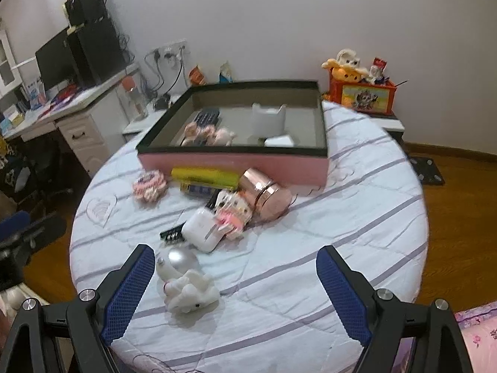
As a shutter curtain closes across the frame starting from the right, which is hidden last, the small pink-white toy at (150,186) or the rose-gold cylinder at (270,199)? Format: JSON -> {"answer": "the small pink-white toy"}
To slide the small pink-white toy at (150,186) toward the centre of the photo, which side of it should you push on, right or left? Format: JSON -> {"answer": "left"}
